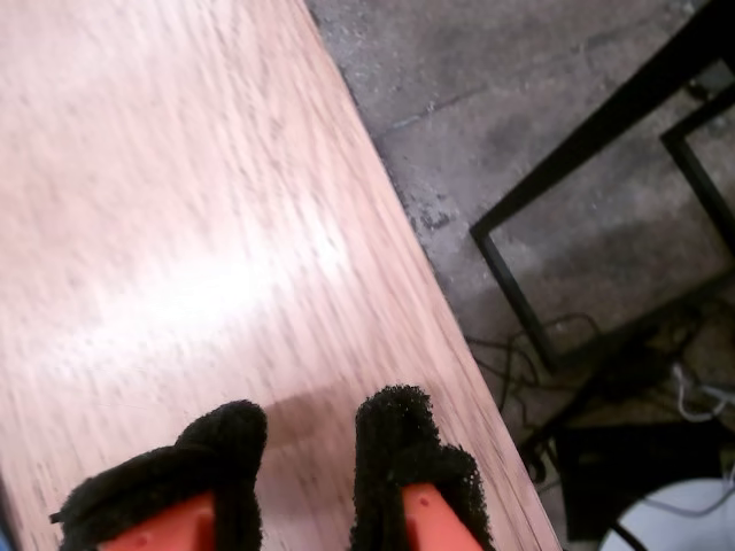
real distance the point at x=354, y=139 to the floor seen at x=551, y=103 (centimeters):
54.2
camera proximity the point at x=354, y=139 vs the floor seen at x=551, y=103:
point at x=354, y=139
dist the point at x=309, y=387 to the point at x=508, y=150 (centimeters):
52.9
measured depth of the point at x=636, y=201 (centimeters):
48.6
